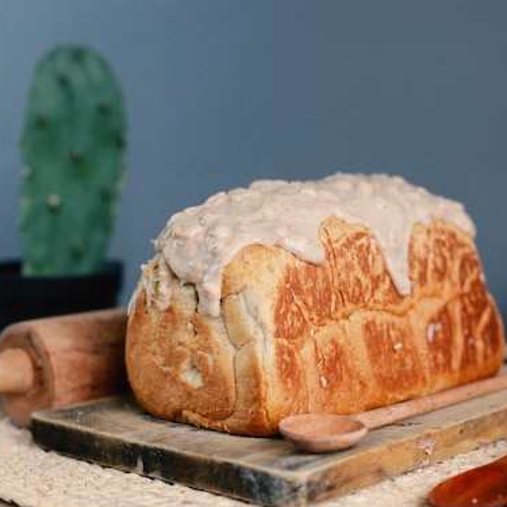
What's the grasp width for the loaf of bread at (x=310, y=304) in centimetres? Round it. Digits only.
12

What depth does the camera see the black plant pot at (x=37, y=295) at in centimetres? Round it. Digits only.
94

